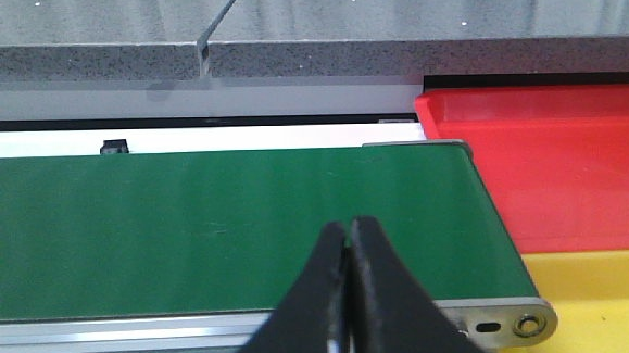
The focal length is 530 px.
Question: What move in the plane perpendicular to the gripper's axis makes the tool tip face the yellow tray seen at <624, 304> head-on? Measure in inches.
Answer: right: 6.7 inches / down: 6.2 inches

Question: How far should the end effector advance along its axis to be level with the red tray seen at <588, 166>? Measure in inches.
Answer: roughly 13.5 inches

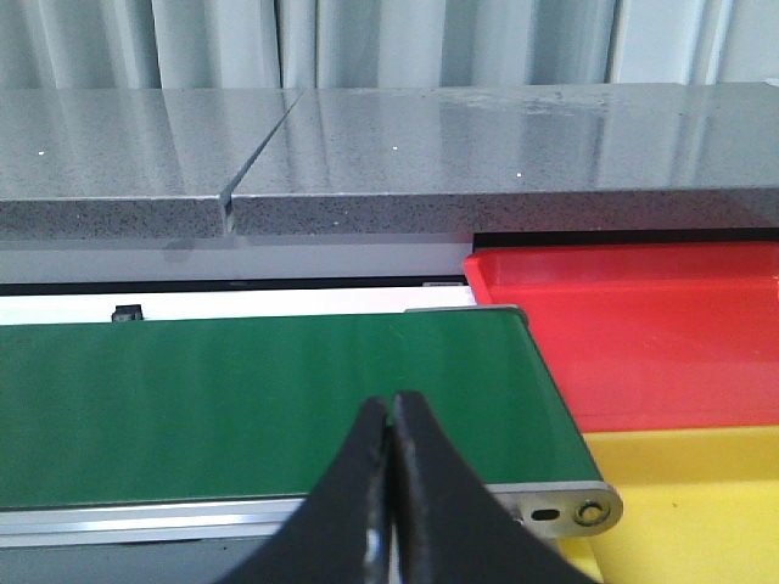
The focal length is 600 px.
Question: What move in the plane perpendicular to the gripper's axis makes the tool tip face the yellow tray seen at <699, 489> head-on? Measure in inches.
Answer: right: 6.7 inches / down: 6.2 inches

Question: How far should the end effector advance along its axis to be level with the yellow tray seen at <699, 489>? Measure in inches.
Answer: roughly 7.0 inches

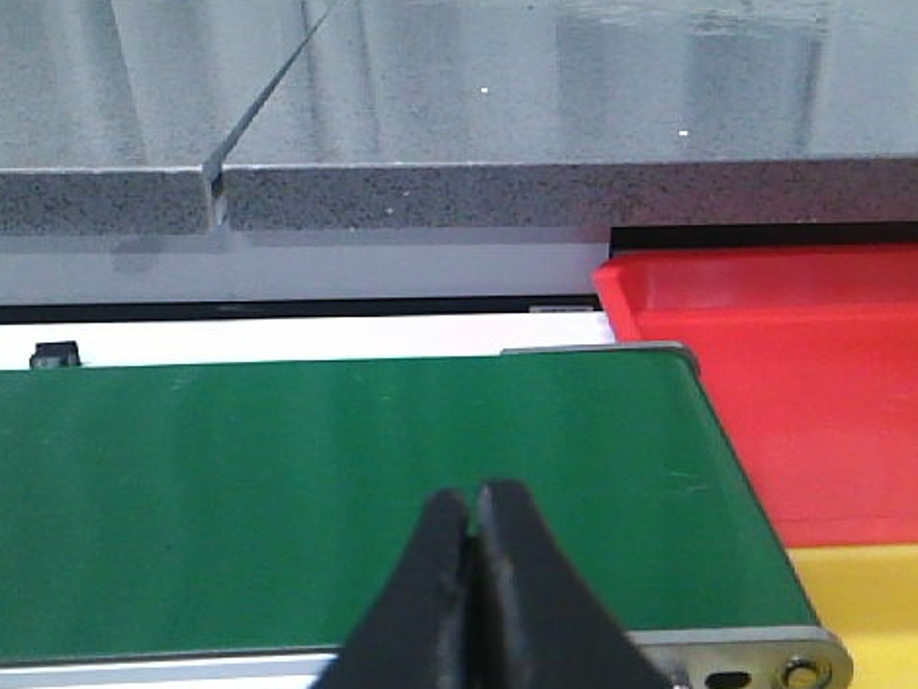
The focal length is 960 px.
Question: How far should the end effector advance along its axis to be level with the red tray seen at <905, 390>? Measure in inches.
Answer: roughly 13.5 inches

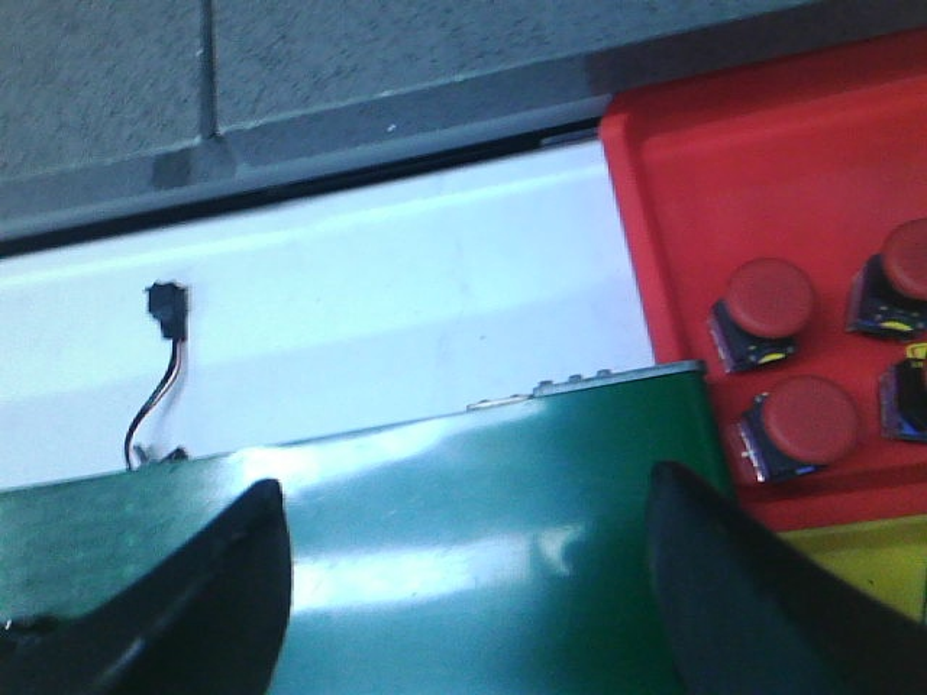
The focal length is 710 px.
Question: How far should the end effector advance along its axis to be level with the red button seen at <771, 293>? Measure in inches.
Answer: roughly 8.2 inches

